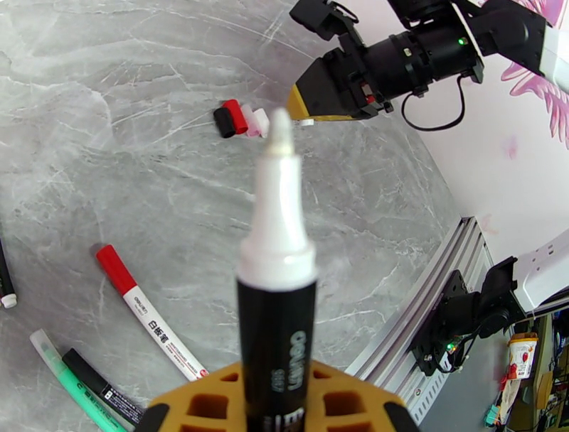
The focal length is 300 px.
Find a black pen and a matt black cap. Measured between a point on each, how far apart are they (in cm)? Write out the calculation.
Black pen: pixel (277, 267), depth ≈ 4.7 cm
Matt black cap: pixel (74, 360), depth ≈ 15.8 cm
Offset across the image ≈ 17.4 cm
Depth offset = 15.8 - 4.7 = 11.1 cm
Distance = √(offset across the image² + depth offset²) = √(17.4² + 11.1²) = 20.6 cm
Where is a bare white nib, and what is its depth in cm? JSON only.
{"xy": [279, 144], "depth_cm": 5.5}
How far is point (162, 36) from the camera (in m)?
0.299
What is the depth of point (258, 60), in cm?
36.9
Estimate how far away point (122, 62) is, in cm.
26.1
